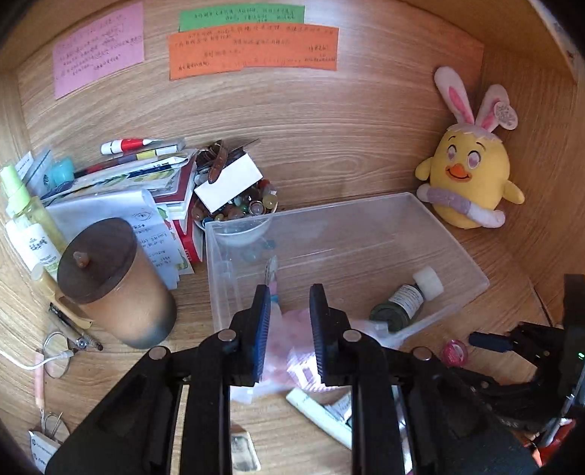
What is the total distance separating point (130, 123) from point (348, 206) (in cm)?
29.5

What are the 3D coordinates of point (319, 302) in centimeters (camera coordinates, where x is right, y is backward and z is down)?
(1.2, -10.1, 2.9)

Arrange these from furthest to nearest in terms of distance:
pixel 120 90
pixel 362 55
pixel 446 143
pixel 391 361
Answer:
pixel 446 143, pixel 362 55, pixel 120 90, pixel 391 361

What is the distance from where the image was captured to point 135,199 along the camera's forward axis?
151mm

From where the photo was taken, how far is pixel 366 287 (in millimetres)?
261

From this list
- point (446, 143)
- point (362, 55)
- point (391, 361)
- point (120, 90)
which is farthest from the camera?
point (446, 143)

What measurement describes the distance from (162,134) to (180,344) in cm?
25.2

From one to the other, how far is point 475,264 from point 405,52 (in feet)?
1.001

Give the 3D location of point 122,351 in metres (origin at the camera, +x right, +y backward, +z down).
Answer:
(-0.189, -0.183, 0.128)

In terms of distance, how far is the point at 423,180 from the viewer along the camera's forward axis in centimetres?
40.7

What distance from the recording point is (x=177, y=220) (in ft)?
0.706

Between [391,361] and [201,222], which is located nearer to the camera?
[391,361]

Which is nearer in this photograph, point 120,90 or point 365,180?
point 120,90

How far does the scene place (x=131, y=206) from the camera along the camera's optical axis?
0.159 metres

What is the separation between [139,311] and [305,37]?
0.342 m

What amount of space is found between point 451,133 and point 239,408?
0.471m

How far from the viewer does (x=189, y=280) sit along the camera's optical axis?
0.857 feet

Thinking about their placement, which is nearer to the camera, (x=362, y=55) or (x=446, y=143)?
(x=362, y=55)

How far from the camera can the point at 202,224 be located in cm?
25.6

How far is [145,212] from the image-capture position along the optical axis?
0.584 ft

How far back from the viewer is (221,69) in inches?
8.25

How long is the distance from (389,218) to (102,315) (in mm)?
341

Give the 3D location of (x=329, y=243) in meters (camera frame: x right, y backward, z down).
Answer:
(0.048, -0.299, 0.008)
